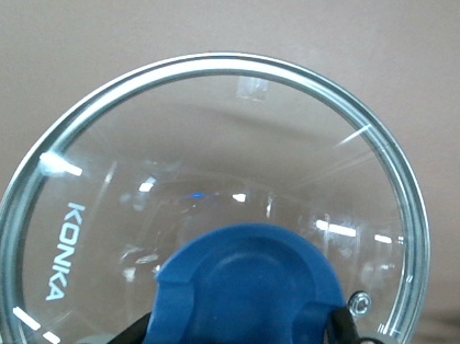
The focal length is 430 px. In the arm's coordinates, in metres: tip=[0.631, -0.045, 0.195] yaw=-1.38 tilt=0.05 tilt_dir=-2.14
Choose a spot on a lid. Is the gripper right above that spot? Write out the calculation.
Lid: at (190, 147)
Going straight down, the gripper lands at: (253, 307)
Gap right in the picture ≈ -0.056 m
Gap up in the picture ≈ 0.041 m
Picture right, in the arm's axes = (cos(yaw), sin(yaw)) = (cos(-1.38), sin(-1.38)) = (0.190, -0.982)
Picture up, in the arm's axes = (-sin(yaw), cos(yaw)) = (0.982, 0.190)
Move = gap right × picture right + gap up × picture up = -0.056 × (0.190, -0.982) + 0.041 × (0.982, 0.190) = (0.030, 0.063) m
New position = tip + move = (0.631, -0.045) + (0.030, 0.063) = (0.661, 0.018) m
Length of the move = √(0.030² + 0.063²) = 0.070 m
Lined up (within 0.02 m)? 0.070 ≥ 0.02, so no
